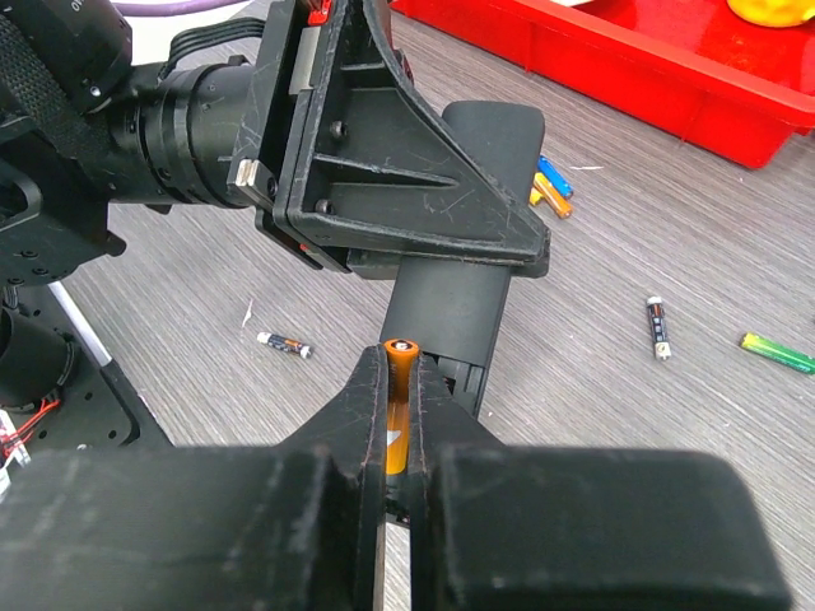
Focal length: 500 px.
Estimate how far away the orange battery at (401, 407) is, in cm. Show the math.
Real size ~ 3.6 cm
Opposite edges: (401, 340), (401, 471)
Size in pixels = 471 - 340 = 131 px
Depth = focal length * real size / size in pixels = 500 * 3.6 / 131 = 13.7 cm
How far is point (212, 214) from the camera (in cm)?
43.3
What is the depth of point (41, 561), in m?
0.030
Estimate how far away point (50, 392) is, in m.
0.366
